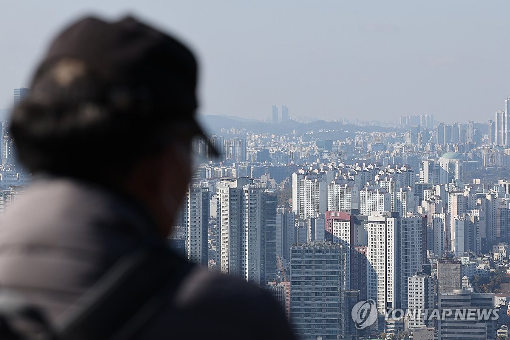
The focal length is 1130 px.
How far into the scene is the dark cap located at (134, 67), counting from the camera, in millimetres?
Estimated at 1424 millimetres.

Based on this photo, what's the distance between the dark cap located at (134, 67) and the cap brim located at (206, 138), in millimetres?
I'd say 128 millimetres.

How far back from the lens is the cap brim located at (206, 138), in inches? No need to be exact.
Roughly 57 inches from the viewpoint.

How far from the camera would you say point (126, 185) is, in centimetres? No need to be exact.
Looks like 143 centimetres.

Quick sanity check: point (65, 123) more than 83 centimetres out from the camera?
yes

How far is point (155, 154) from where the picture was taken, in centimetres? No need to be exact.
I'd say 143 centimetres.

